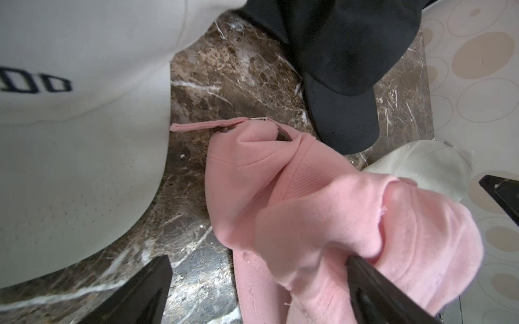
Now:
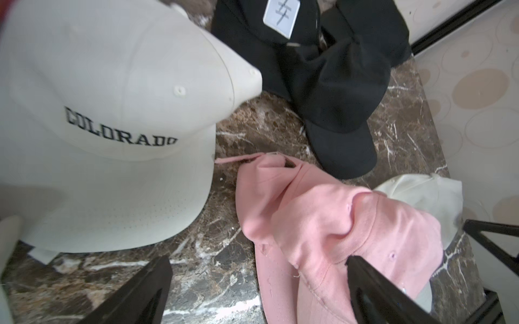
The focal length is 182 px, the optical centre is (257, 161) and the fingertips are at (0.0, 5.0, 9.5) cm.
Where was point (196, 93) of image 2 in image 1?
out of view
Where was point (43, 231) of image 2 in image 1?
out of view
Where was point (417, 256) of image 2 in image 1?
[463, 275]
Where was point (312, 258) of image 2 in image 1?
[315, 283]
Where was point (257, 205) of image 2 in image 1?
[237, 197]
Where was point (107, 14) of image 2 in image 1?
out of view
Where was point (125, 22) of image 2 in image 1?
out of view
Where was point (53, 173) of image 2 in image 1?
out of view
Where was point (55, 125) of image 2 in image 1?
out of view
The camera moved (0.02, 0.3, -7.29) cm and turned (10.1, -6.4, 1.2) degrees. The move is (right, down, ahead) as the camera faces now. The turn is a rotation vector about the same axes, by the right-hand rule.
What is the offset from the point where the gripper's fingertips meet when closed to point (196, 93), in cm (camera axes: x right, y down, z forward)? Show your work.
Match in image 1: out of view, so can't triangulate
Depth by eye ≈ 13.0 cm
Right of the camera ≈ -4.4 cm
Down from the camera ≈ -4.6 cm
Offset = (right, down, depth) - fingertips = (-4.4, -4.6, 13.0) - (0.0, 5.0, 9.5) = (-4.4, -9.6, 3.5) cm
Is that point where the fingertips would close? no
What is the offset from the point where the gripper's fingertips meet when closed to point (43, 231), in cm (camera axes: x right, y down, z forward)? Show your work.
Match in image 1: out of view, so can't triangulate
Depth by eye ≈ 14.5 cm
Right of the camera ≈ -17.2 cm
Down from the camera ≈ 5.3 cm
Offset = (right, down, depth) - fingertips = (-17.2, 5.3, 14.5) - (0.0, 5.0, 9.5) = (-17.2, 0.3, 5.0) cm
Is that point where the fingertips would close? no
